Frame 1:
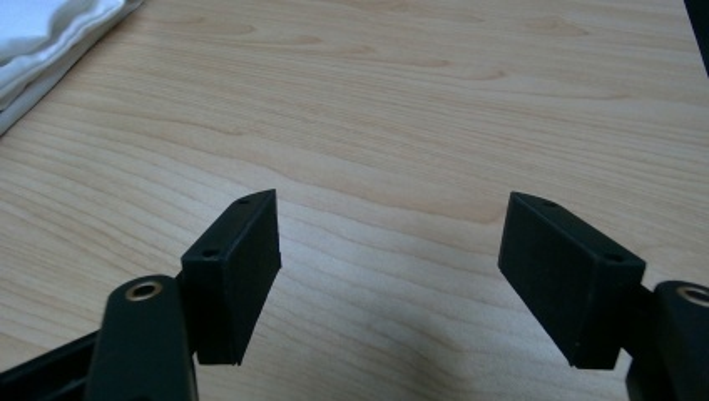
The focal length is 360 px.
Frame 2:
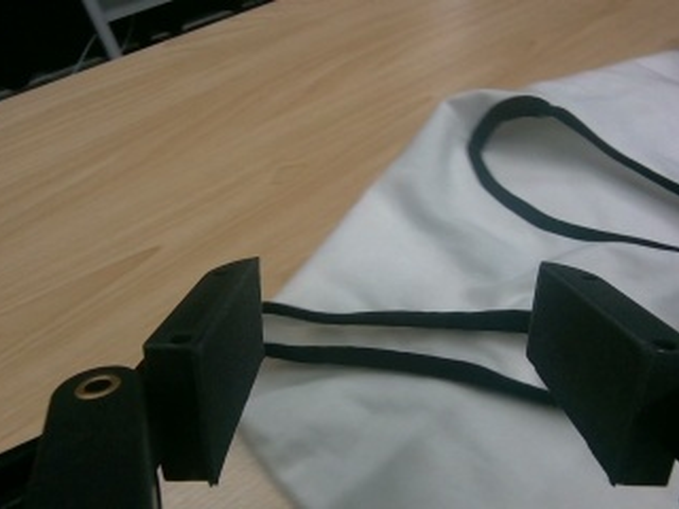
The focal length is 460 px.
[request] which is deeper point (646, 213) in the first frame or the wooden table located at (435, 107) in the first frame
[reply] the wooden table located at (435, 107) in the first frame
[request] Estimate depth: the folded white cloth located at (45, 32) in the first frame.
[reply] roughly 20.9 cm
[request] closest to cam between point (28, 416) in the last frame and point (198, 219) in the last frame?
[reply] point (28, 416) in the last frame
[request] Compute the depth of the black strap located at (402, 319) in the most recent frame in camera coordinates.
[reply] roughly 17.7 cm
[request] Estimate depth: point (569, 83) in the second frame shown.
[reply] roughly 25.2 cm
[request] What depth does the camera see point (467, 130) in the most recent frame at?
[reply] roughly 24.5 cm
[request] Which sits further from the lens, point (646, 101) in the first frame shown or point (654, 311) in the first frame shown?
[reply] point (646, 101) in the first frame shown
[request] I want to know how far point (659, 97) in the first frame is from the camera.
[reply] roughly 19.5 cm
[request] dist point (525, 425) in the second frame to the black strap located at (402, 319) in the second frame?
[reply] roughly 5.6 cm
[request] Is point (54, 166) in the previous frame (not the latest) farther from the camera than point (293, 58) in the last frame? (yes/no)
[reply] no
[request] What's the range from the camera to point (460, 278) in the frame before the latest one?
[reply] roughly 13.6 cm
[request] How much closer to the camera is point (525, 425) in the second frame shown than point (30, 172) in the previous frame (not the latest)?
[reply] 2.5 cm
